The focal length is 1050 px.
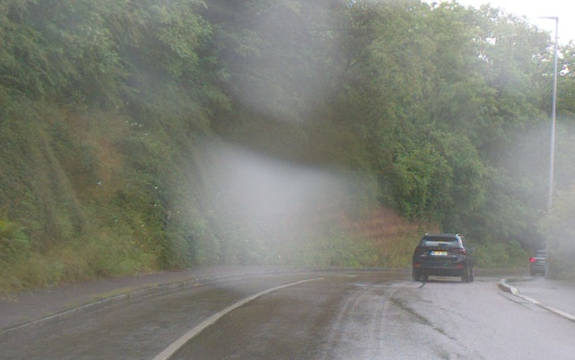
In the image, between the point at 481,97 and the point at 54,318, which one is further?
the point at 481,97

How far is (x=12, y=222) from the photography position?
54.1ft

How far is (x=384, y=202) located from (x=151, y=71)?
96.0 ft

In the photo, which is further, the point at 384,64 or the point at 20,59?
the point at 384,64

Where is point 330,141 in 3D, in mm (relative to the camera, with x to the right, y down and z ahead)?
(2212, -1838, 53294)

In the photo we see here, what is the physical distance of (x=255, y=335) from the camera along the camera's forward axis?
12.1m

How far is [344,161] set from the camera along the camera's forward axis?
183ft

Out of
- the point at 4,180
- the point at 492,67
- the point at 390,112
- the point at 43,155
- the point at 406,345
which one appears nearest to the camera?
the point at 406,345

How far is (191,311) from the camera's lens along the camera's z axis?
50.0ft

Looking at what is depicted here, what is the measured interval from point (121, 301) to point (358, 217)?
128ft

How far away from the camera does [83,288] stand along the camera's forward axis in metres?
18.1

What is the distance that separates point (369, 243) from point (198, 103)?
19.4m

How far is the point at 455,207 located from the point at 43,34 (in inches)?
1956

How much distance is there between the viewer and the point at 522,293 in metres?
21.0

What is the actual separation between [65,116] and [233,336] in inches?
532

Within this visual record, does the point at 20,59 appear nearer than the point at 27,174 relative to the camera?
No

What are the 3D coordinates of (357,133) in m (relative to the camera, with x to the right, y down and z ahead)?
(3.80, -2.39, 56.88)

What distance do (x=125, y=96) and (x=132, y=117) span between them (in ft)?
4.69

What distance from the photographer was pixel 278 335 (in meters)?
12.2

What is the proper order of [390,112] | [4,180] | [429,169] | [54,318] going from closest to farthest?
[54,318], [4,180], [390,112], [429,169]

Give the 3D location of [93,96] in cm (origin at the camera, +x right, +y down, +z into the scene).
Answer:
(-466, -193, 2610)

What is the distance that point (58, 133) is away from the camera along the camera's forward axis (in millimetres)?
22949

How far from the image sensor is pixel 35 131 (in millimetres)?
19470
